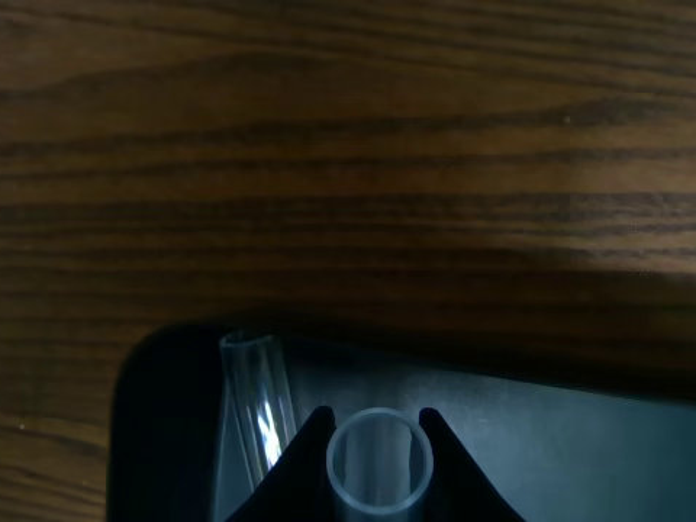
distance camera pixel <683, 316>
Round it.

Around 13 centimetres.

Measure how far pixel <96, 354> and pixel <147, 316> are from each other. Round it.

Around 2 centimetres, point to point.

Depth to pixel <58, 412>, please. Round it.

I'd estimate 16 centimetres.

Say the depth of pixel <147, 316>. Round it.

Somewhere near 15 centimetres.

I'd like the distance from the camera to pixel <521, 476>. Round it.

14 centimetres from the camera.

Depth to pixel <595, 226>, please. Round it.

Maybe 13 centimetres.

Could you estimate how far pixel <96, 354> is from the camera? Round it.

The camera is 15 centimetres from pixel <96, 354>.

